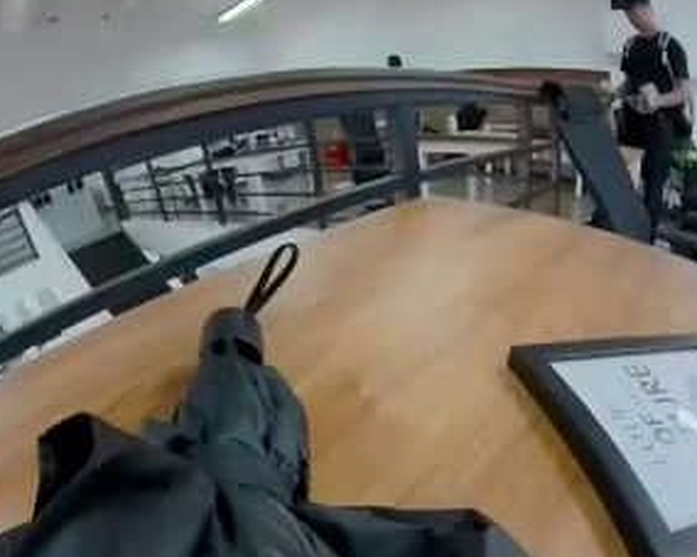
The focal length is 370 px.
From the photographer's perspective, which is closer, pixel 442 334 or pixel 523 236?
pixel 442 334

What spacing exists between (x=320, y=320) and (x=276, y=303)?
54 mm

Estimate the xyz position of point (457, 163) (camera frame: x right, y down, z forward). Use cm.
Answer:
(29.7, -31.0, 109.2)

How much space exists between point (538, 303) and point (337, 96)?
501mm

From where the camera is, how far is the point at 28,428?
6.94 inches

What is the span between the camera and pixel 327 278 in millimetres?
392

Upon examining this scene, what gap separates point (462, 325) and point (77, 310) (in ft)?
1.400

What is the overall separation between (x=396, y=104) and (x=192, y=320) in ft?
2.279

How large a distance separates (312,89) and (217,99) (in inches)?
7.21

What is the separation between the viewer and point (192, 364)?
24.8cm

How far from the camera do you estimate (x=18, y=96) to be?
416.5 cm

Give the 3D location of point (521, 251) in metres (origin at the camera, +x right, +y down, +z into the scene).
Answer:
(0.198, -0.037, 0.461)

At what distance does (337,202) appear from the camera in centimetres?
73.5

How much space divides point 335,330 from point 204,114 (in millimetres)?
368

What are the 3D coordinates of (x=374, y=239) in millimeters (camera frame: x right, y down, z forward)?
(32, -49, 506)

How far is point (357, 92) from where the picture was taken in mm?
714

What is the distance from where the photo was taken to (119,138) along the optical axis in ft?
1.312

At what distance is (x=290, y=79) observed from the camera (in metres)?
0.602

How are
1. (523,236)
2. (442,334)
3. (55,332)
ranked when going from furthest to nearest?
(523,236), (55,332), (442,334)

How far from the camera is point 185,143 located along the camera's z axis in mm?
488

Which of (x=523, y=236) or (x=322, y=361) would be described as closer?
(x=322, y=361)

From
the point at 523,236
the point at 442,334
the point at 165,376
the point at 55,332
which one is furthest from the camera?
the point at 523,236
